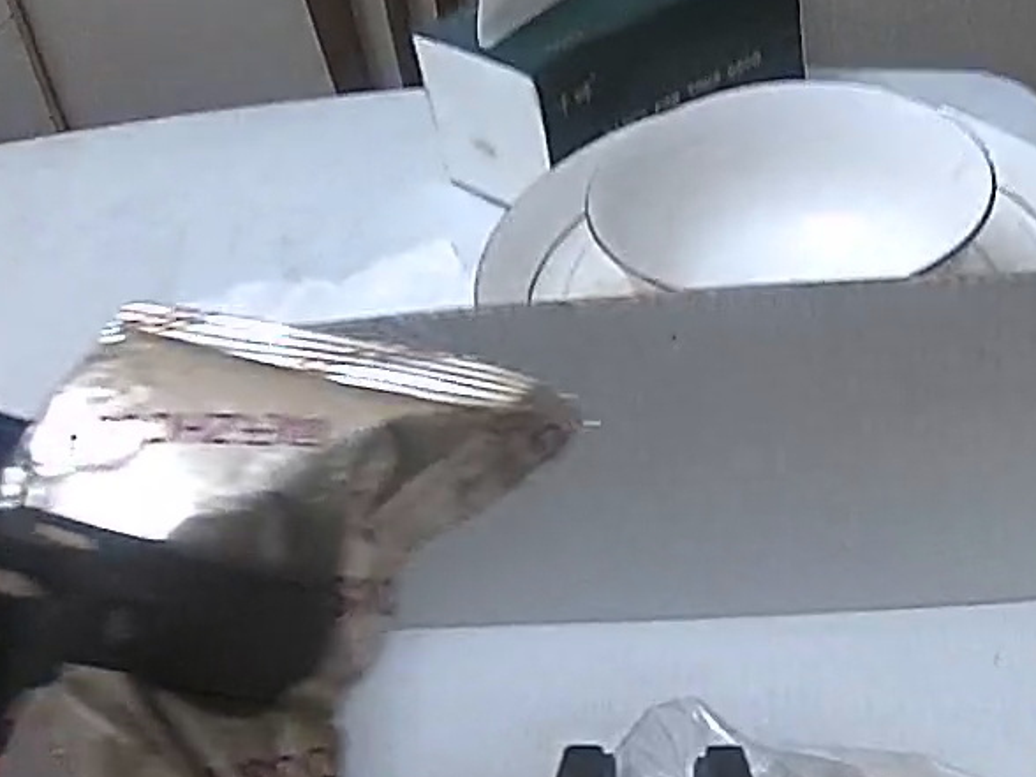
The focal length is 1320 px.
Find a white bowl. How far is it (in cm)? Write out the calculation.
Pixel: (776, 182)
Edge pixels: (586, 194), (995, 172)
Apparent span = sqrt((995 - 586)^2 + (194 - 172)^2) = 410 px
True span ≈ 11.8 cm
Distance = focal length * true span / apparent span = 1320 * 11.8 / 410 = 38.0 cm
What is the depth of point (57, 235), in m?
0.600
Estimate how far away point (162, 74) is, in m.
1.355
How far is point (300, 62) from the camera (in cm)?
133.7
